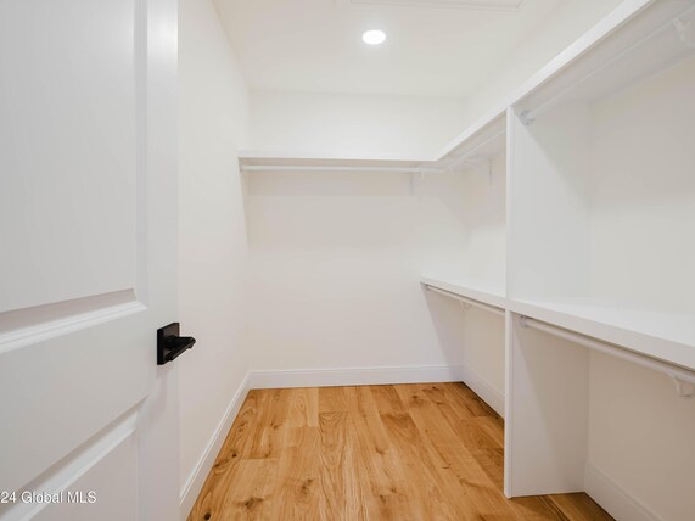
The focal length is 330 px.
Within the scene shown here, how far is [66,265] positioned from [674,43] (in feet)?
5.36

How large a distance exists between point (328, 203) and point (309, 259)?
47cm

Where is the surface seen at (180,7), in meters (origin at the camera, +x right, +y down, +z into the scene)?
(-0.64, -0.98, 1.31)

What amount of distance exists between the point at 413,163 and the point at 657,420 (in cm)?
193

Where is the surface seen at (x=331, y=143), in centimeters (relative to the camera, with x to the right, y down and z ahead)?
(-12, -94, 266)

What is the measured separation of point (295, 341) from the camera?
2.63 metres

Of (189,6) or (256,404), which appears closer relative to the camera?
(189,6)

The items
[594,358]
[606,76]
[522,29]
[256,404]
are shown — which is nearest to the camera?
[606,76]

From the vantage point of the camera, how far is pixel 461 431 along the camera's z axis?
6.31ft

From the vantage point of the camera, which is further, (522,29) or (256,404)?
(256,404)

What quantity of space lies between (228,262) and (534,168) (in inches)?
66.4

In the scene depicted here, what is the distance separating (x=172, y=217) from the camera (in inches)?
29.0

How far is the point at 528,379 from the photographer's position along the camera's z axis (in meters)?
1.38

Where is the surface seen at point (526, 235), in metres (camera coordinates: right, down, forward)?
(0.76, -0.11, 1.37)

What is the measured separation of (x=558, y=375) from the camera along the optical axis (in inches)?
54.9

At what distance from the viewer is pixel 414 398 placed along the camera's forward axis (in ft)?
7.79

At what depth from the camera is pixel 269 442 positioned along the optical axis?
1.87 meters

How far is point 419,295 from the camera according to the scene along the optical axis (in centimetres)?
266

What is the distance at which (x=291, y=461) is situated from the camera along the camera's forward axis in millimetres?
1686

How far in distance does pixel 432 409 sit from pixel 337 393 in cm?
71

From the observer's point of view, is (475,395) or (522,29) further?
(475,395)

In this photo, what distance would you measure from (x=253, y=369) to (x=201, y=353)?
1144 mm

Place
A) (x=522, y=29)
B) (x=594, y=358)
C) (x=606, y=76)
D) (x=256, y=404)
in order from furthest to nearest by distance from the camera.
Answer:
(x=256, y=404) → (x=522, y=29) → (x=594, y=358) → (x=606, y=76)
